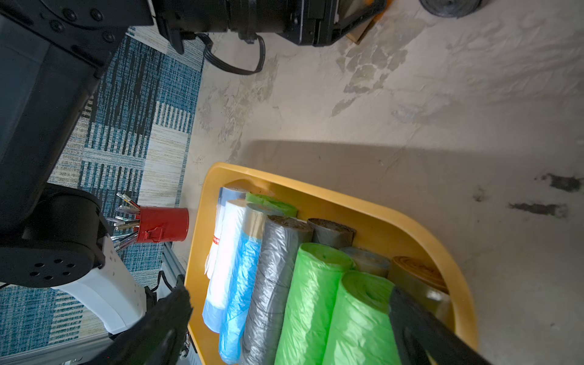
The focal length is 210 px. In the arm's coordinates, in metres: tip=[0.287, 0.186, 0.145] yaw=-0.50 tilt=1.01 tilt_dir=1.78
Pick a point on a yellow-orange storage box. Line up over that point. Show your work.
Yellow-orange storage box: pixel (411, 220)
Where the gripper would land: (354, 280)
Gap right in the picture ≈ 0.038 m
Gap up in the picture ≈ 0.035 m
Picture right, in the arm's axes = (cos(yaw), sin(yaw)) = (cos(-0.50), sin(-0.50)) = (0.878, -0.479)
Picture up, in the arm's axes = (-sin(yaw), cos(yaw)) = (0.479, 0.878)
Move = gap right · picture right + gap up · picture up = 0.038 · (0.878, -0.479) + 0.035 · (0.479, 0.878) = (0.050, 0.013) m
New position = tip + move = (0.287, 0.186) + (0.050, 0.013) = (0.337, 0.199) m
Length of the move = √(0.050² + 0.013²) = 0.052 m
Lined up before the move (within 0.02 m)? 0.052 ≥ 0.02, so no
